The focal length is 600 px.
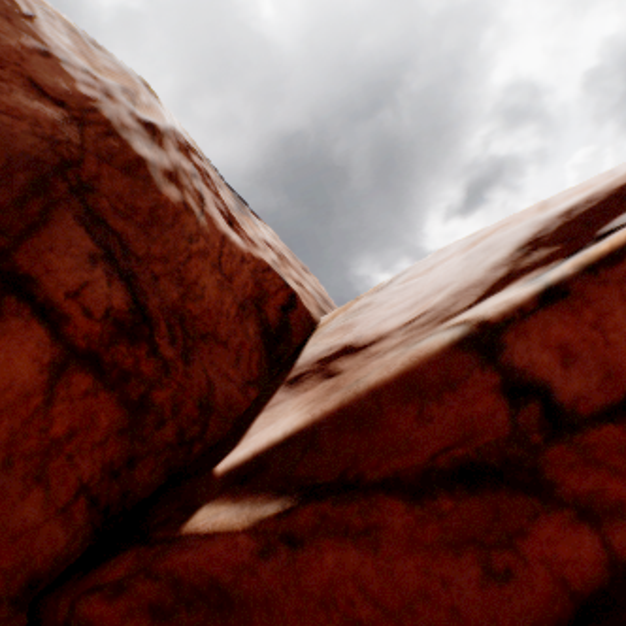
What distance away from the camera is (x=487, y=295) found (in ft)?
19.3

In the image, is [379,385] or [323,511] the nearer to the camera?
[323,511]

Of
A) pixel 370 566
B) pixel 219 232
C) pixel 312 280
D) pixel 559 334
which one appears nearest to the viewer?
pixel 370 566

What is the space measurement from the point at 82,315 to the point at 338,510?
288cm

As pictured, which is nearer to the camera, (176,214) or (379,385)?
(379,385)

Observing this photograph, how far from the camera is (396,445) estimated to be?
4867 mm

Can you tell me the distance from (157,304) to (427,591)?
387 centimetres

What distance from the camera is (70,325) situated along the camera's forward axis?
533 cm

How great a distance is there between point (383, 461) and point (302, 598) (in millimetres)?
1168

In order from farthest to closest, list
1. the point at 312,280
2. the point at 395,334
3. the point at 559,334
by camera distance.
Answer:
the point at 312,280 > the point at 395,334 > the point at 559,334

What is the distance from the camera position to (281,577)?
422 centimetres

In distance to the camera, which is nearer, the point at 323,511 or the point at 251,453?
the point at 323,511

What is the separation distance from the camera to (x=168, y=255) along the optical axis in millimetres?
6734

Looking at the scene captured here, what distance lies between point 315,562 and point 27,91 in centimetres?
511

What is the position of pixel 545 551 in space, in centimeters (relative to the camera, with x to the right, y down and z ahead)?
(151, 155, 401)

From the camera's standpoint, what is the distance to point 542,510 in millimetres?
4150

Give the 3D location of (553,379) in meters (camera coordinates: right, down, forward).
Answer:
(1.81, 0.50, 4.62)

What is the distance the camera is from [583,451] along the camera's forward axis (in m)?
4.26

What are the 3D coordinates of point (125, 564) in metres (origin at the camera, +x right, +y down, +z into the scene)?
(-1.44, 1.91, 4.60)

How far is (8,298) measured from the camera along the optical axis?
490 cm

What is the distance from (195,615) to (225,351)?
3203 mm

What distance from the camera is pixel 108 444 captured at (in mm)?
5599

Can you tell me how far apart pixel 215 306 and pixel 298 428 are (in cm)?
239
